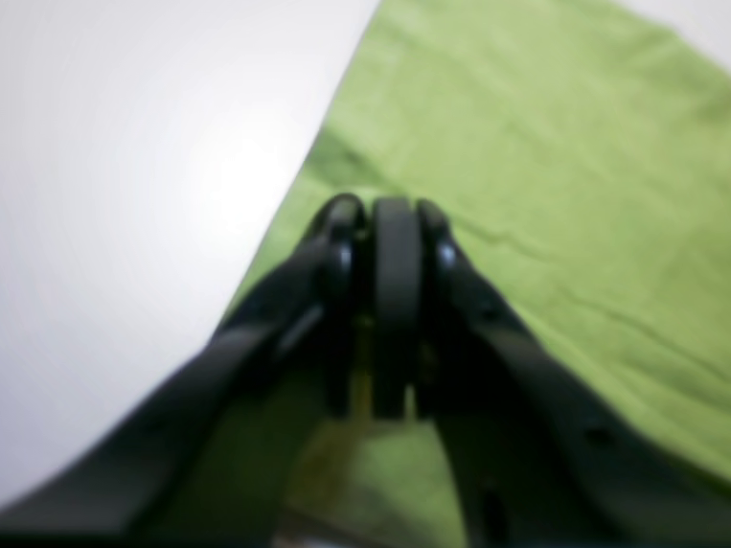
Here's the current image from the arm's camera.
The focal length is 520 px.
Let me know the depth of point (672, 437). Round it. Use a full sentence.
The distance from the camera to point (672, 437) is 21 cm.
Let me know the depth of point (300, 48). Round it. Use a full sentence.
The distance from the camera to point (300, 48) is 21 cm.
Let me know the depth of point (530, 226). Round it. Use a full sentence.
The distance from the camera to point (530, 226) is 22 cm.
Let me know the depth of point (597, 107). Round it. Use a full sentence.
The distance from the camera to point (597, 107) is 25 cm.
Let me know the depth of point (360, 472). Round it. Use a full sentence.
The distance from the camera to point (360, 472) is 17 cm.
